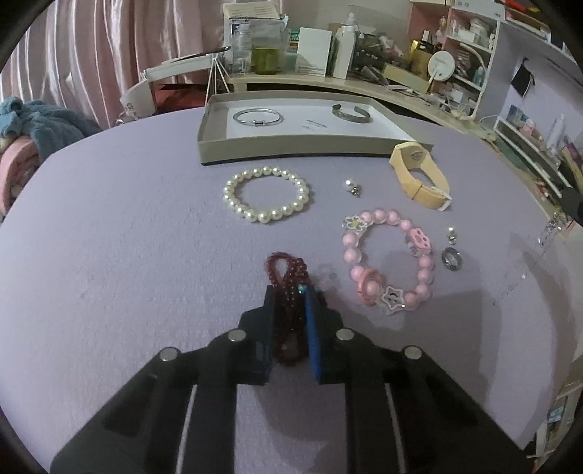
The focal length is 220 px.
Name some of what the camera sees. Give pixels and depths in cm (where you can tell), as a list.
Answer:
- tray (215, 150): 19.8 cm
- pearl bracelet (266, 199)
- dark red bead bracelet (288, 288)

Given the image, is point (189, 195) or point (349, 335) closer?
point (349, 335)

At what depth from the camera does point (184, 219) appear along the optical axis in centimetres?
16.3

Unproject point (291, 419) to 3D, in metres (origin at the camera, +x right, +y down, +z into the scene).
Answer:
(0.001, 0.092, 0.087)

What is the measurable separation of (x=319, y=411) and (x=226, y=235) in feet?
0.422

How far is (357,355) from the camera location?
66 millimetres

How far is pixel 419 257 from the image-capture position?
0.154m

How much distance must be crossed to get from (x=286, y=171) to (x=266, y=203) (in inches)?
1.65

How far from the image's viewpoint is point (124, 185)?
188mm

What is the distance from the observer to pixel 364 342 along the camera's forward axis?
0.072 m

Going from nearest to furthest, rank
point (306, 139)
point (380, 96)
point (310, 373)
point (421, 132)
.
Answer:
1. point (310, 373)
2. point (306, 139)
3. point (421, 132)
4. point (380, 96)

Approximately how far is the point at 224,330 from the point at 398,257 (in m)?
0.131

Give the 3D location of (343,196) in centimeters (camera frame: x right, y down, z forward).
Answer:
(4.7, -3.7, 19.4)

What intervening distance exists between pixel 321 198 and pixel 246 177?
0.230 feet

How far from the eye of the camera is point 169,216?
16.5cm

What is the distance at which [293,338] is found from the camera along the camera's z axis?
115 mm

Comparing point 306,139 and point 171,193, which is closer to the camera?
point 171,193

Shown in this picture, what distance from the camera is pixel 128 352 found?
96mm
